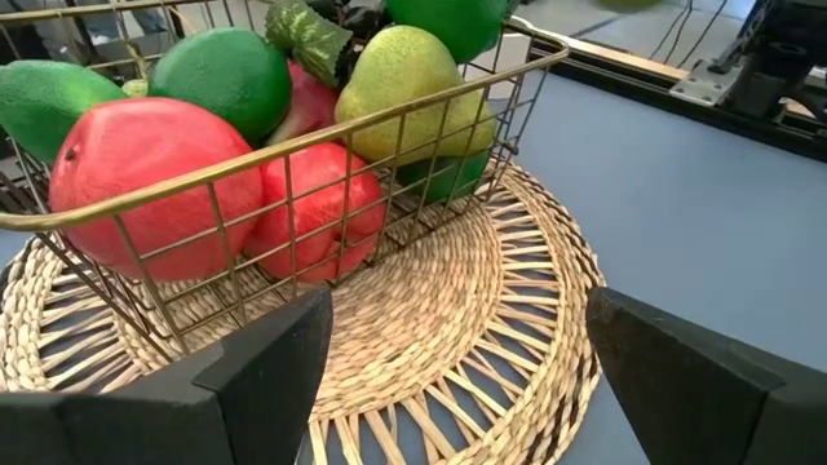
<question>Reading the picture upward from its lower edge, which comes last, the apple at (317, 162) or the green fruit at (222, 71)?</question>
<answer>The green fruit.</answer>
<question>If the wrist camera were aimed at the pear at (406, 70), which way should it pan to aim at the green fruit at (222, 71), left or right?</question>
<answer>Left.</answer>
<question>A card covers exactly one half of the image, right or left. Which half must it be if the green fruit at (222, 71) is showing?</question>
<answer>Right.</answer>
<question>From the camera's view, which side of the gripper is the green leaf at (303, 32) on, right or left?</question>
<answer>Left.</answer>
